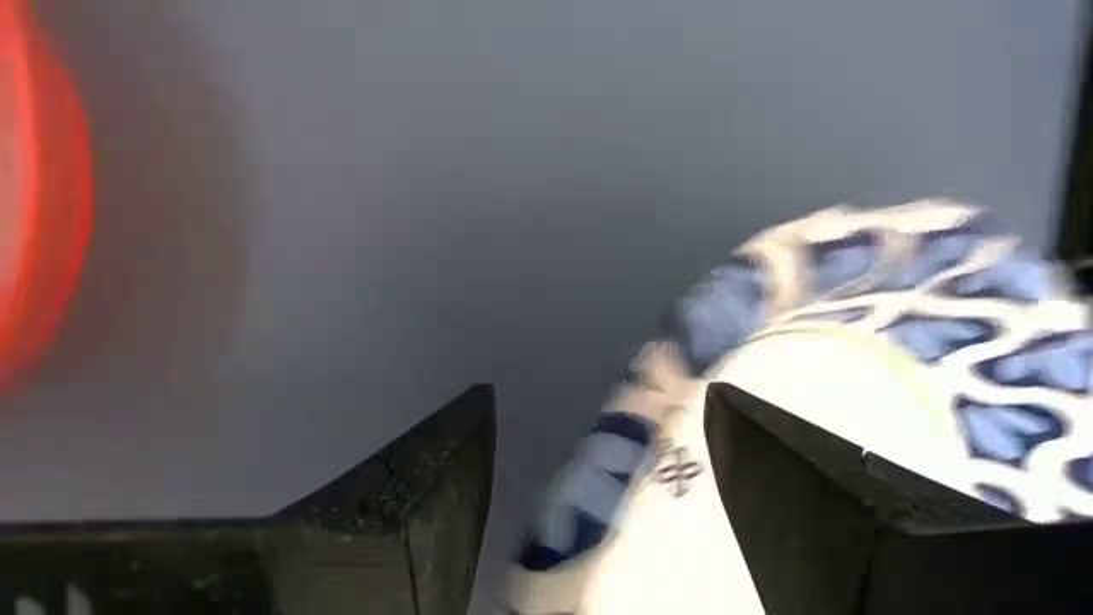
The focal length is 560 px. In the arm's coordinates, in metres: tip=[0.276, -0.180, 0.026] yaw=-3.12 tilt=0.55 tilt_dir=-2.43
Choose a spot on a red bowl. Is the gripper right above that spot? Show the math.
Red bowl: pixel (43, 125)
Where the gripper would land: (534, 388)
Offset right in the image ~ -0.092 m
Offset up in the image ~ 0.049 m
Image right, in the arm's axes = (cos(yaw), sin(yaw)) = (cos(-3.12), sin(-3.12)) = (-1.000, -0.022)
Image up, in the arm's axes = (-sin(yaw), cos(yaw)) = (0.022, -1.000)
Move = offset right * image right + offset up * image up = -0.092 * (-1.000, -0.022) + 0.049 * (0.022, -1.000) = (0.093, -0.047) m
New position = tip + move = (0.276, -0.180) + (0.093, -0.047) = (0.369, -0.227) m
Length of the move = sqrt(0.093**2 + (-0.047)**2) = 0.104 m
Lined up (within 0.02 m)? 0.104 >= 0.02, so no
